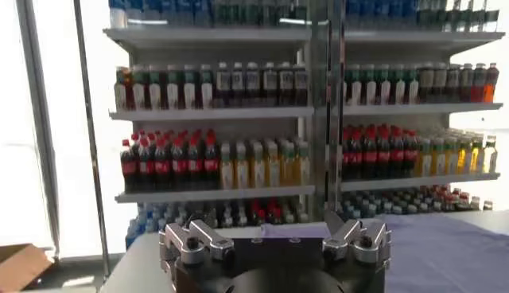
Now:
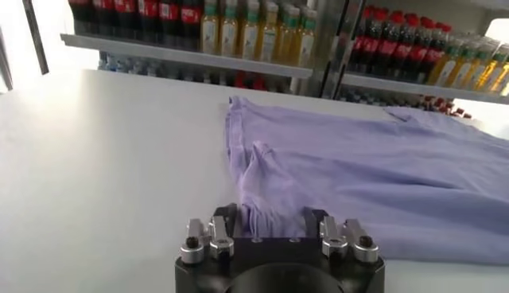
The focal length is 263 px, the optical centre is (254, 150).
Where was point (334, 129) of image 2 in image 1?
hidden
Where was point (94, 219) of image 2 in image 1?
out of view
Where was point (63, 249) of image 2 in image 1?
out of view
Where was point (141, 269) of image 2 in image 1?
out of view
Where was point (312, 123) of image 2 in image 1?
hidden
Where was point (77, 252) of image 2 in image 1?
out of view
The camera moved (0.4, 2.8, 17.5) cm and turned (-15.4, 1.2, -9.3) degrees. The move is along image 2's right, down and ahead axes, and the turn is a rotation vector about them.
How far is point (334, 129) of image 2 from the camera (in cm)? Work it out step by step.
Match in image 1: hidden, so can't triangulate
Estimated depth ≈ 40.2 cm
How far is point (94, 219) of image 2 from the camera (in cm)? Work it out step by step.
Match in image 1: out of view, so can't triangulate
Estimated depth ≈ 20.3 cm
